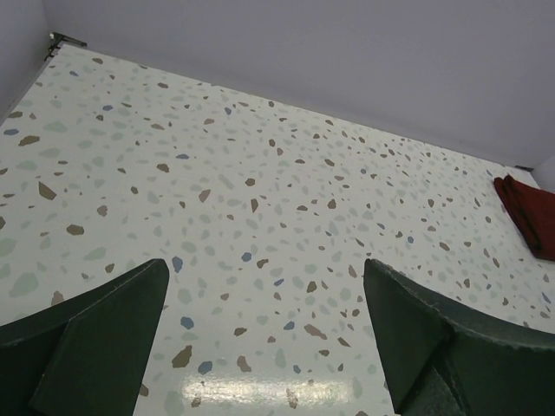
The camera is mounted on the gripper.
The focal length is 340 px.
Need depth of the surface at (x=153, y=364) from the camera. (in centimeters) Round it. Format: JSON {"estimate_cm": 34}
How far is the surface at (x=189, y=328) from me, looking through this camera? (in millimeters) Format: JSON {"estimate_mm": 368}
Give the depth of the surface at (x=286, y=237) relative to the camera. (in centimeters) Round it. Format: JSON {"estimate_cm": 49}
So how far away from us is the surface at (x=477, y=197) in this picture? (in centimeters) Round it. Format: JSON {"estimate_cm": 73}
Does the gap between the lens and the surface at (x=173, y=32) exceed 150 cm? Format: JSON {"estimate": false}
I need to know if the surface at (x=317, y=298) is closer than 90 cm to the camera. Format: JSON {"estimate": true}
